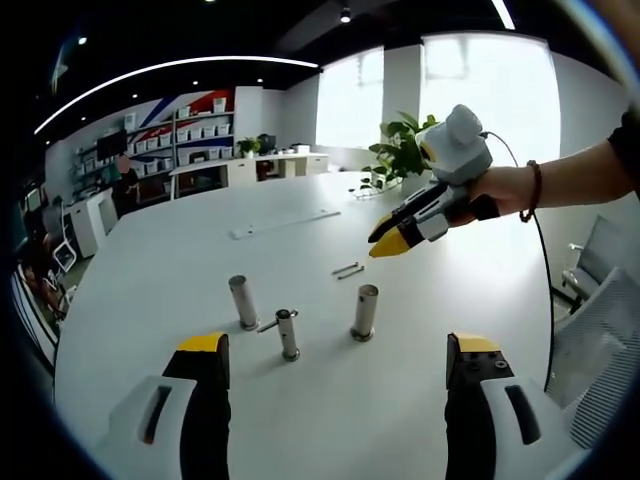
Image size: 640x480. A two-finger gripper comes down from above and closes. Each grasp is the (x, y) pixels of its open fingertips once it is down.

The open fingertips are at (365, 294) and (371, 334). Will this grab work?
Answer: Yes

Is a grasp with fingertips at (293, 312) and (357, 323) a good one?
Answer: No

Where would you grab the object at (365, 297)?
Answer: [[344, 310], [385, 313]]

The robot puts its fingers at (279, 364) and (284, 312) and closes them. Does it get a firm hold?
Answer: Yes

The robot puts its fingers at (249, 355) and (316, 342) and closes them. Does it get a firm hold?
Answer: No

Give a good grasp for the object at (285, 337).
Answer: [[274, 318], [290, 360]]

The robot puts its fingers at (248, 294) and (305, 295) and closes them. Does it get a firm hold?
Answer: No

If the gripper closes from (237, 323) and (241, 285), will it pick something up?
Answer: Yes

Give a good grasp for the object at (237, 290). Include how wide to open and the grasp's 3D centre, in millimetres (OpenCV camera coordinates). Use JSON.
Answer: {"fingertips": [[225, 306], [261, 298]], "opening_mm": 42, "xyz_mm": [-98, 65, 213]}

